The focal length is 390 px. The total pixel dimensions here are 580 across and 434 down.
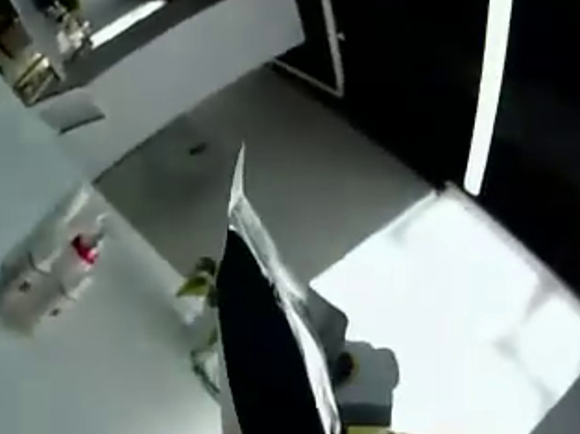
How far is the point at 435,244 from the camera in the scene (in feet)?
9.203

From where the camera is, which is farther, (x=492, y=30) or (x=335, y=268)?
(x=335, y=268)

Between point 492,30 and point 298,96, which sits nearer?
point 492,30

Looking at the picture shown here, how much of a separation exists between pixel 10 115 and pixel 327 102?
10.923ft

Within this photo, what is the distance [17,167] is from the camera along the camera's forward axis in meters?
0.658

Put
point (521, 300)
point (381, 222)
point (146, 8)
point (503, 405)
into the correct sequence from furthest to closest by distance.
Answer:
point (146, 8) → point (381, 222) → point (521, 300) → point (503, 405)

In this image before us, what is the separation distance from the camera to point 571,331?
216.7 cm

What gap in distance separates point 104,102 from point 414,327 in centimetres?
276.2

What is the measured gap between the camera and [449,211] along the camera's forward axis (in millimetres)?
2934

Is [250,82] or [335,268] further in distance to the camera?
[250,82]

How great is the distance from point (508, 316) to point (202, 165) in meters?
2.834

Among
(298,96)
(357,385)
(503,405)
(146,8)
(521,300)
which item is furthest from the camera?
(146,8)

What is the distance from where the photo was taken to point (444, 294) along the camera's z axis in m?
2.567

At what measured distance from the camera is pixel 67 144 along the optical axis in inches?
103.49

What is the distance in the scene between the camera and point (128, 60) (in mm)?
2527

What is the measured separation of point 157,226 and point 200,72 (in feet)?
4.305

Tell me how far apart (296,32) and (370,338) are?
8.522 ft

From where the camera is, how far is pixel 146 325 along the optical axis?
0.842 m

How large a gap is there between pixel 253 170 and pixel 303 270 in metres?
1.062

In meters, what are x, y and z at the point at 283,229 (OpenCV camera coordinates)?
(-0.051, 0.100, 3.058)

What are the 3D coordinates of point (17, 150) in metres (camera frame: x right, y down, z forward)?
(-0.602, -0.163, 0.706)

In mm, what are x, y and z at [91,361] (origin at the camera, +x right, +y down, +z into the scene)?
(-298, 202, 498)

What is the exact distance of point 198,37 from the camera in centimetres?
274.2
